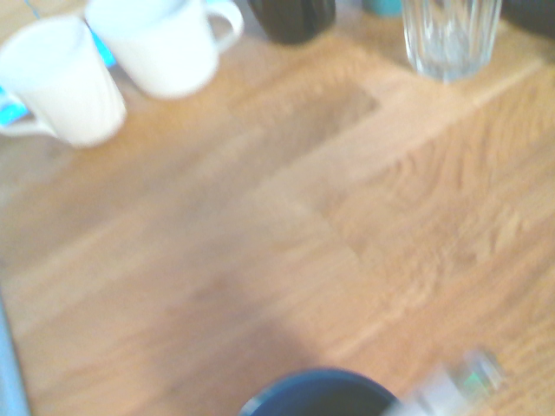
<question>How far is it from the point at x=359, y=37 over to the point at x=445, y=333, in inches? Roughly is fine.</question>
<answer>10 inches</answer>
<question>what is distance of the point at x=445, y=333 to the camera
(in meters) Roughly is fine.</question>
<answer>0.30 meters</answer>
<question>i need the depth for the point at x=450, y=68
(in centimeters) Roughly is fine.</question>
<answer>40 centimeters</answer>
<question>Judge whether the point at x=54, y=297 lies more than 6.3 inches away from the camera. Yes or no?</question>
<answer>yes</answer>
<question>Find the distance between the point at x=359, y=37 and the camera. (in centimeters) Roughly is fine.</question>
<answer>45 centimeters</answer>
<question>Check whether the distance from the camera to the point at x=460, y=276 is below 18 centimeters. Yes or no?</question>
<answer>no</answer>
